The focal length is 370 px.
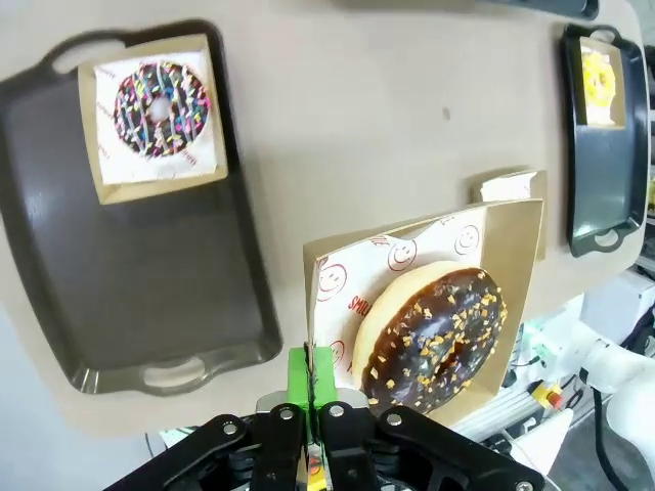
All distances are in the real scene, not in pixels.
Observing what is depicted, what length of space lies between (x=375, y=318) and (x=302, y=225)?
266 mm

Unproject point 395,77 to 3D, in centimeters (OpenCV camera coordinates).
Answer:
(8.6, -20.3, 39.1)

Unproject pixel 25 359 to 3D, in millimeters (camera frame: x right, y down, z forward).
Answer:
(-396, 143, 369)

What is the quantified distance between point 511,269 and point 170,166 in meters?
0.30

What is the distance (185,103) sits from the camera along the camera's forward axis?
0.991 ft

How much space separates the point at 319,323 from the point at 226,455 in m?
0.08

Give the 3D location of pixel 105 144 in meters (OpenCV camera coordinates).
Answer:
(-0.205, -0.103, 0.302)

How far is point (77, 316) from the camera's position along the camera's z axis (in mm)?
375

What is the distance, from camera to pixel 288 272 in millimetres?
432

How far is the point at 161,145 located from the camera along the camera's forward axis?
307 mm

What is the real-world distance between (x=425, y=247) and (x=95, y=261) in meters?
0.36

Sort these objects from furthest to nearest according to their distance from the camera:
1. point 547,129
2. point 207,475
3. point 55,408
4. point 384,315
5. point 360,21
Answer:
point 547,129, point 55,408, point 360,21, point 384,315, point 207,475

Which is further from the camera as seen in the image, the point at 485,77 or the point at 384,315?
the point at 485,77

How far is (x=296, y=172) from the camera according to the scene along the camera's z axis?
0.40m

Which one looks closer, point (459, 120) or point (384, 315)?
point (384, 315)

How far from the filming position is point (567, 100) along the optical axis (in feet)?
1.49

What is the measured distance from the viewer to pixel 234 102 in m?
0.36

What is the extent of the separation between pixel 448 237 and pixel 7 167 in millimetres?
438

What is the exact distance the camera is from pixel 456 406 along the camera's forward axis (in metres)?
0.21

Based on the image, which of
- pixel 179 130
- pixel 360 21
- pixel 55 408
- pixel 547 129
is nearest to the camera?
pixel 179 130

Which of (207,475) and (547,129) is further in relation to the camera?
(547,129)

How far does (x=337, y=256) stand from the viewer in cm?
15.2

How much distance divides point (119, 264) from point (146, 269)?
0.03 meters
